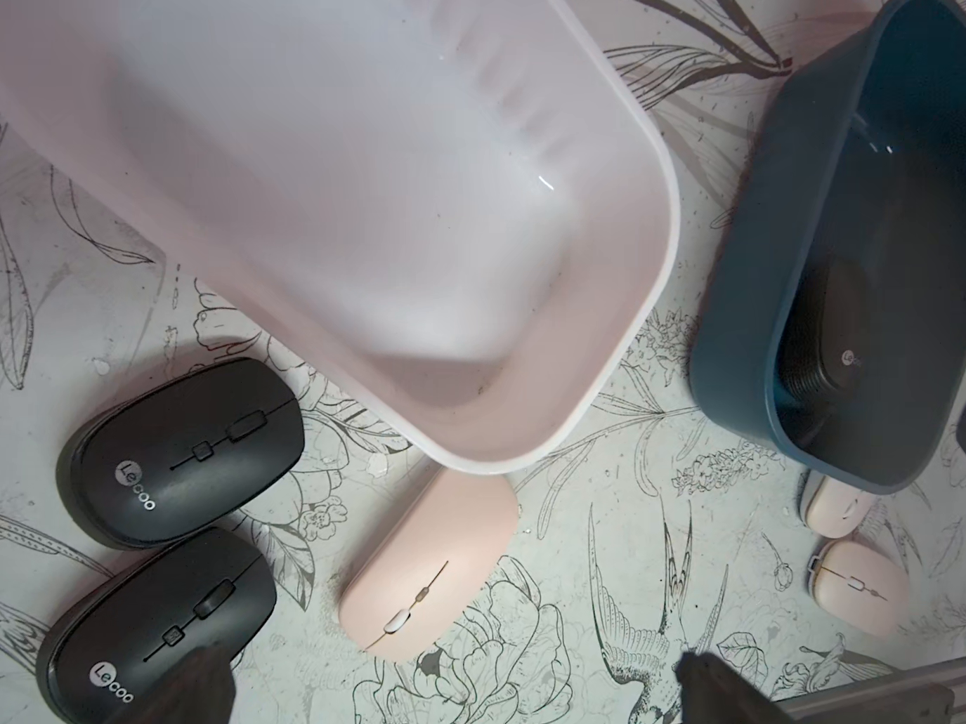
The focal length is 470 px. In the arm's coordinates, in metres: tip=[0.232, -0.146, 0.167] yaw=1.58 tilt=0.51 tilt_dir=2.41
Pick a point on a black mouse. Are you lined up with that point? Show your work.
Black mouse: pixel (194, 598)
Spot straight below the gripper: (349, 483)
Error right in the picture ≈ -0.069 m
Error up in the picture ≈ -0.036 m
Picture right, in the arm's axes = (cos(yaw), sin(yaw)) = (cos(1.58), sin(1.58)) = (-0.009, 1.000)
Picture up, in the arm's axes = (-sin(yaw), cos(yaw)) = (-1.000, -0.009)
Move = error right × picture right + error up × picture up = -0.069 × (-0.009, 1.000) + (-0.036) × (-1.000, -0.009) = (0.037, -0.069) m
Goal = tip + move = (0.232, -0.146) + (0.037, -0.069) = (0.269, -0.215) m
Length of the move = √(0.037² + (-0.069)²) = 0.078 m
Lined up (within 0.02 m)? 0.078 ≥ 0.02, so no
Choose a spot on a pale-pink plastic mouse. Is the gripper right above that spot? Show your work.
Pale-pink plastic mouse: pixel (859, 583)
Spot straight below the gripper: (349, 483)
Error right in the picture ≈ 0.372 m
Error up in the picture ≈ -0.100 m
Picture right, in the arm's axes = (cos(yaw), sin(yaw)) = (cos(1.58), sin(1.58)) = (-0.009, 1.000)
Picture up, in the arm's axes = (-sin(yaw), cos(yaw)) = (-1.000, -0.009)
Move = error right × picture right + error up × picture up = 0.372 × (-0.009, 1.000) + (-0.100) × (-1.000, -0.009) = (0.097, 0.373) m
Goal = tip + move = (0.232, -0.146) + (0.097, 0.373) = (0.329, 0.227) m
Length of the move = √(0.097² + 0.373²) = 0.385 m
Lined up (within 0.02 m)? 0.385 ≥ 0.02, so no
